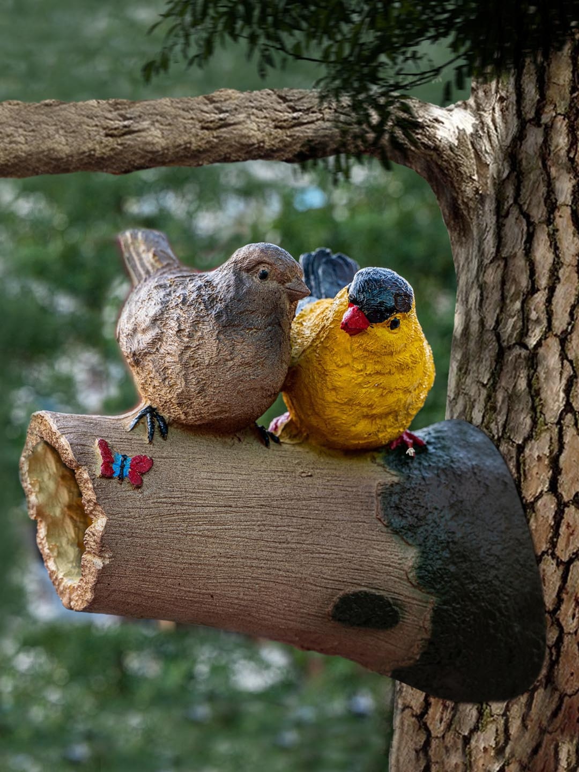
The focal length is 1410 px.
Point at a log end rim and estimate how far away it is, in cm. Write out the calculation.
Position in the image: (61, 512)
Edges: (38, 412), (87, 610)
Apparent span = √((87 - 38)² + (610 - 412)²) = 204 px
True span ≈ 9.3 cm
Distance = focal length · true span / apparent span = 1410 · 9.3 / 204 = 64.3 cm
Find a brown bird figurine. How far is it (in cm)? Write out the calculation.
Position in the image: (208, 333)
Edges: (205, 428), (209, 272)
Apparent span = √((209 - 205)² + (428 - 272)²) = 156 px
True span ≈ 7.1 cm
Distance = focal length · true span / apparent span = 1410 · 7.1 / 156 = 64.2 cm
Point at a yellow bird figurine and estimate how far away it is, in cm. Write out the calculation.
Position in the image: (354, 358)
Edges: (354, 262), (354, 449)
Apparent span = 449 - 262 = 187 px
True span ≈ 8.8 cm
Distance = focal length · true span / apparent span = 1410 · 8.8 / 187 = 66.4 cm
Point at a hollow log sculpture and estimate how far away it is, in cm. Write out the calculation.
Position in the image: (303, 547)
Edges: (24, 489), (538, 594)
Apparent span = √((538 - 24)² + (594 - 489)²) = 525 px
True span ≈ 24.6 cm
Distance = focal length · true span / apparent span = 1410 · 24.6 / 525 = 66.1 cm
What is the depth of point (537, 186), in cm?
70.6
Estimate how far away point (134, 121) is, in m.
0.704
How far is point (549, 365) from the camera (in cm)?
69.8
